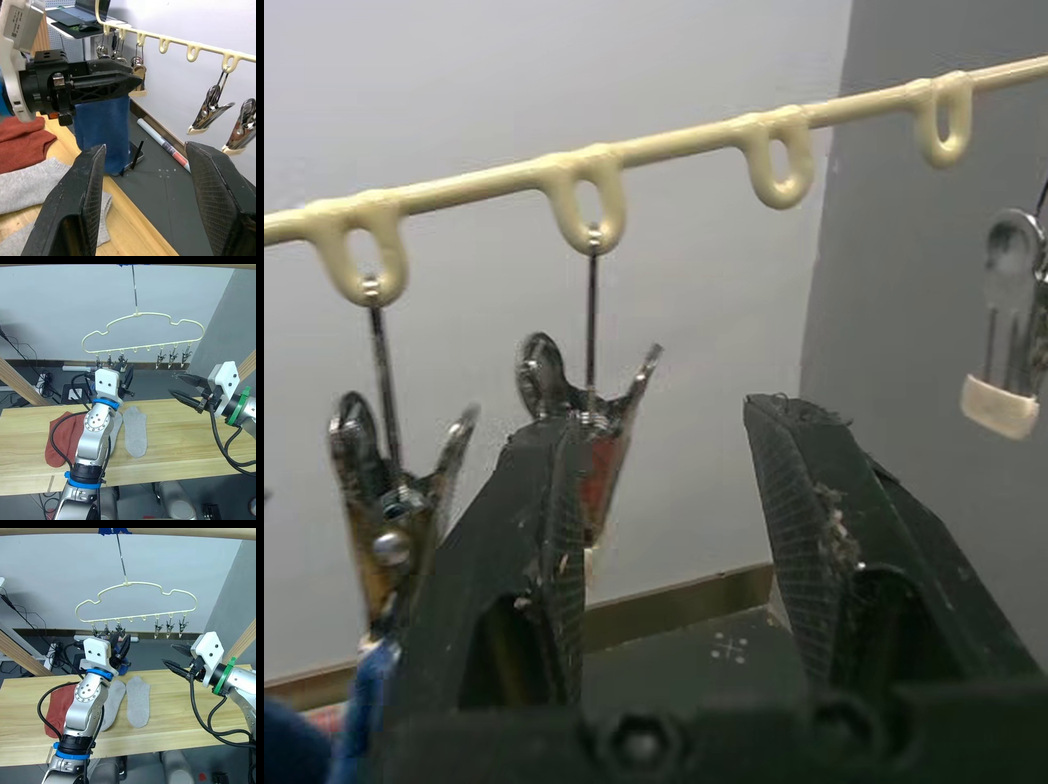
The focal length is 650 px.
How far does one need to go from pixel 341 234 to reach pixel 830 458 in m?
0.11

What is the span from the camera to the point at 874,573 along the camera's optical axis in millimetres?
67

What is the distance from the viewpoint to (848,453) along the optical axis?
0.265 ft

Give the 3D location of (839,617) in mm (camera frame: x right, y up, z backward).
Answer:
(19, -23, -68)

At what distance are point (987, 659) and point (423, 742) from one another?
53 millimetres

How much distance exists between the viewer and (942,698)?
55mm

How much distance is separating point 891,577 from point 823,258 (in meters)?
0.89

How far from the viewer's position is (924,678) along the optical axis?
65mm

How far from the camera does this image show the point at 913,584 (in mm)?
66

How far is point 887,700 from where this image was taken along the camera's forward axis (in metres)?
0.06

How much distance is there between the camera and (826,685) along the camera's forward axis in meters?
0.07

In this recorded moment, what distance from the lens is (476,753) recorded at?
5.2 centimetres

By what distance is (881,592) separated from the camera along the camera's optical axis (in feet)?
0.22

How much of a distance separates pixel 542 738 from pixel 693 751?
0.01 meters

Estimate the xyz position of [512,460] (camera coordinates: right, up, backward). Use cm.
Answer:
(-1.9, -0.9, -8.4)

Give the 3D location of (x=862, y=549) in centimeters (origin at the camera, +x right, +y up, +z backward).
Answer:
(2.2, -1.6, -6.8)

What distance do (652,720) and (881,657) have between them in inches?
1.06

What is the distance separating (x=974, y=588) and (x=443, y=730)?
0.05 m
